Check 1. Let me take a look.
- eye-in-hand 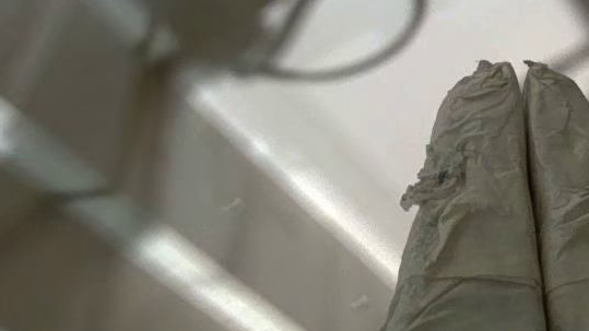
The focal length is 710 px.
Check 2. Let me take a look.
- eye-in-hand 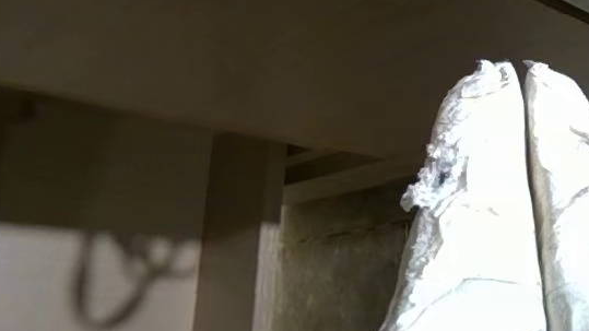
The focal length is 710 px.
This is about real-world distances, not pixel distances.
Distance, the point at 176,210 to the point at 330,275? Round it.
18 cm
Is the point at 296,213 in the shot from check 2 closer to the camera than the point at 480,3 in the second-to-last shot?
no
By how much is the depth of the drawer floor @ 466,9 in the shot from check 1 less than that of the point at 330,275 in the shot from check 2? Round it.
31 cm
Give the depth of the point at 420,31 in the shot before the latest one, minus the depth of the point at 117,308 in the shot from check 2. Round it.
-30 cm
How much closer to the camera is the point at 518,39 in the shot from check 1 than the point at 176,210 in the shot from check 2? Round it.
35 cm
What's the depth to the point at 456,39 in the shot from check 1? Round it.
43 cm
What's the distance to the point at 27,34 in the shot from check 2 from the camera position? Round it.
34 cm
